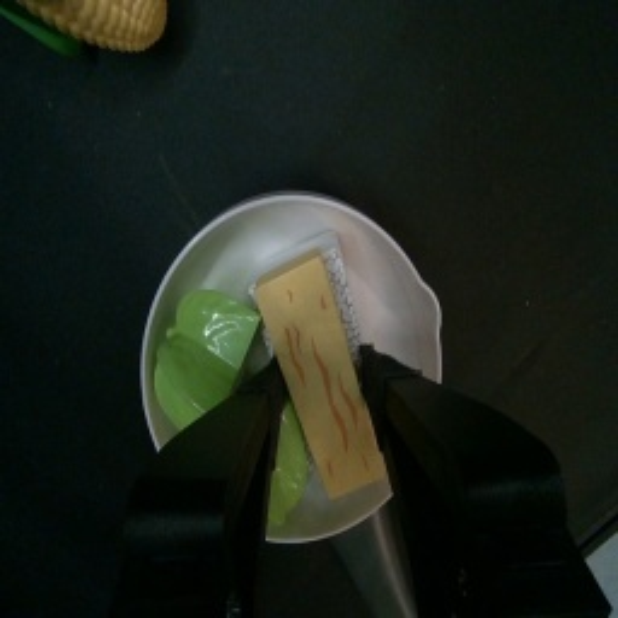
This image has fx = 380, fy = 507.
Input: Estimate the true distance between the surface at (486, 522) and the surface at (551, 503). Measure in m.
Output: 0.013 m
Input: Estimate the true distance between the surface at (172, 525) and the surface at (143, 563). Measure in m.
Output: 0.007 m
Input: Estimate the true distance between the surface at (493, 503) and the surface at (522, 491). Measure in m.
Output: 0.006 m
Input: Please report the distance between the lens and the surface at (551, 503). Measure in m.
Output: 0.072 m
